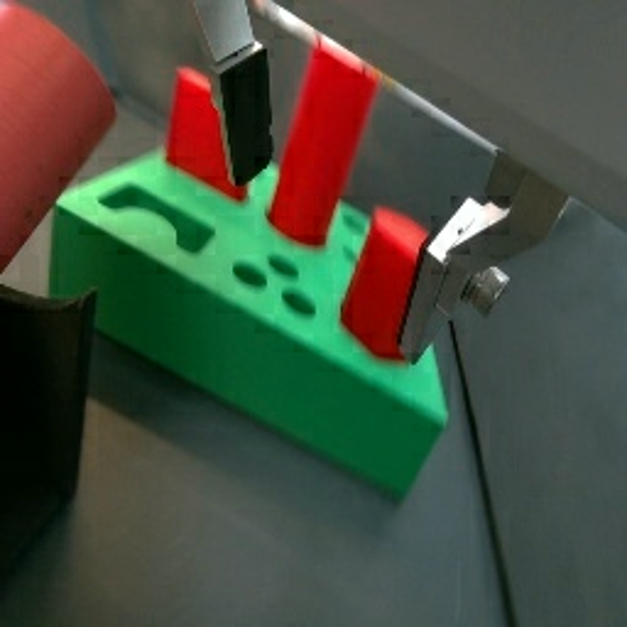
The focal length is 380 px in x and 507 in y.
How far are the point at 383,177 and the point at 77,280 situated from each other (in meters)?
0.394

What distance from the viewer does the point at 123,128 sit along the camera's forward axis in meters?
0.448

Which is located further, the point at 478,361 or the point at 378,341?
the point at 478,361

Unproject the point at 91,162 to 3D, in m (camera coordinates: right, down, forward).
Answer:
(-0.203, -0.107, 0.358)

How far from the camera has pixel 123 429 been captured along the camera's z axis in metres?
0.187

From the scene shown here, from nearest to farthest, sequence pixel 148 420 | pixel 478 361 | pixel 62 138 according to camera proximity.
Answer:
pixel 62 138 → pixel 148 420 → pixel 478 361

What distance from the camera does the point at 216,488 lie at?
0.186 metres

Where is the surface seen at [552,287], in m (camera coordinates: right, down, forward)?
(0.251, -0.019, 0.387)

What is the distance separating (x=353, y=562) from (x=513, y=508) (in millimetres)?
118

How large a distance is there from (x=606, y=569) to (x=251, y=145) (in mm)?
229

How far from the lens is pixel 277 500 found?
195 mm

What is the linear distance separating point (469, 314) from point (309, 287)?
0.264 metres

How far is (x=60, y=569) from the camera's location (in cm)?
13.9

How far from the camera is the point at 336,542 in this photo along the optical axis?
0.192 meters

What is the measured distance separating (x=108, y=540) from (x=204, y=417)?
0.069 m

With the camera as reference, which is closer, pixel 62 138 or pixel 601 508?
pixel 62 138

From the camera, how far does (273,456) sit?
8.37 inches

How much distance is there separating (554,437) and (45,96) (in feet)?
1.024

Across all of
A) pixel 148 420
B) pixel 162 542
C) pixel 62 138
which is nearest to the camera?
pixel 62 138

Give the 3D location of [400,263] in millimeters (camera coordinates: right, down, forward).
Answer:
(50, -20, 204)

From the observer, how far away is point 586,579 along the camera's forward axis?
191 mm

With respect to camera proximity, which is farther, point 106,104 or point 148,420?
point 148,420

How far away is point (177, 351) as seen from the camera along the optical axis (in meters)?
0.217
